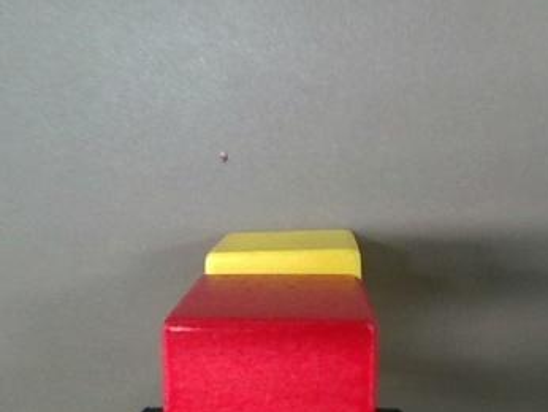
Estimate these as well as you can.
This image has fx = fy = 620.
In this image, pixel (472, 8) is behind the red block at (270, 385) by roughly 8.1 centimetres.
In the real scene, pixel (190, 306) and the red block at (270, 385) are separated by 2.7 centimetres, point to point.
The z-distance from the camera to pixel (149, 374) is 24.0 centimetres.
